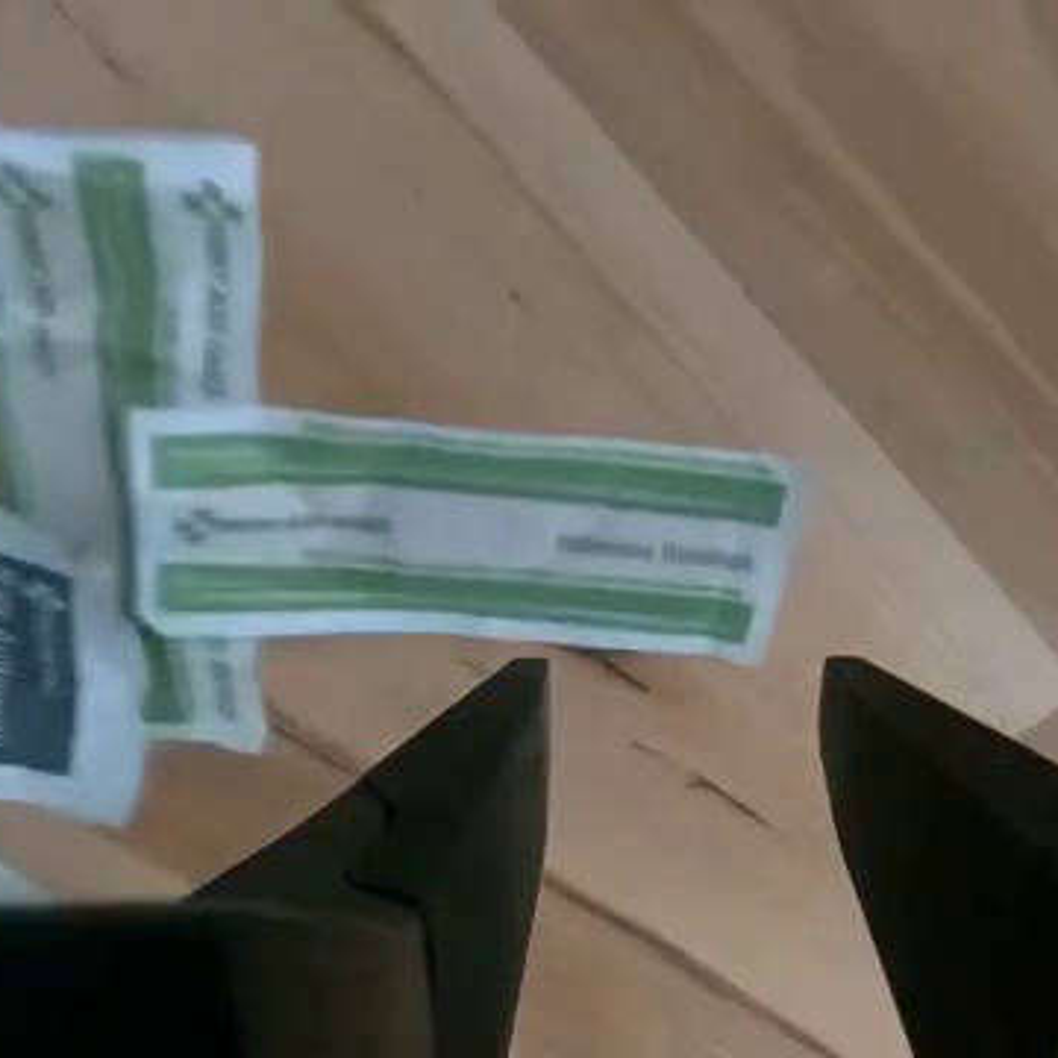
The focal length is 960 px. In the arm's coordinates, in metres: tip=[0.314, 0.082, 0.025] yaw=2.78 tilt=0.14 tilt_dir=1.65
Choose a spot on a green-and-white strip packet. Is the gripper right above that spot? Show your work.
Green-and-white strip packet: pixel (459, 530)
Spot straight below the gripper: (664, 544)
Gap right in the image ≈ -0.029 m
Gap up in the image ≈ 0.005 m
Image right, in the arm's axes = (cos(yaw), sin(yaw)) = (cos(2.78), sin(2.78)) = (-0.935, 0.354)
Image up, in the arm's axes = (-sin(yaw), cos(yaw)) = (-0.354, -0.935)
Move = gap right · image right + gap up · image up = -0.029 · (-0.935, 0.354) + 0.005 · (-0.354, -0.935) = (0.025, -0.015) m
Goal = tip + move = (0.314, 0.082) + (0.025, -0.015) = (0.339, 0.067) m
Length of the move = √(0.025² + (-0.015)²) = 0.029 m
Lined up (within 0.02 m)? 0.029 ≥ 0.02, so no
